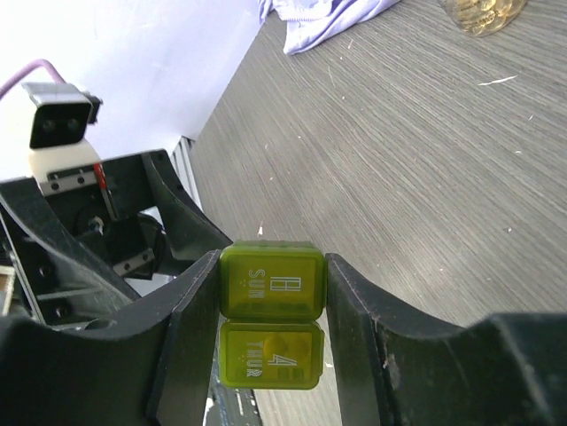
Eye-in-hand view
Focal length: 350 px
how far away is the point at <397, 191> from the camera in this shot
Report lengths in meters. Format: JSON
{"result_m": 0.303}
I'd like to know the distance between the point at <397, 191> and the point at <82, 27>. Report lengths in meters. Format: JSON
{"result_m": 0.565}
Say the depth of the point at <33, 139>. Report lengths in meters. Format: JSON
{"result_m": 0.243}
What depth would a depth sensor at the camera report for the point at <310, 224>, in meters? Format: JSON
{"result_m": 0.379}
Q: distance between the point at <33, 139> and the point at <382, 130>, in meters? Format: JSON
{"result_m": 0.288}
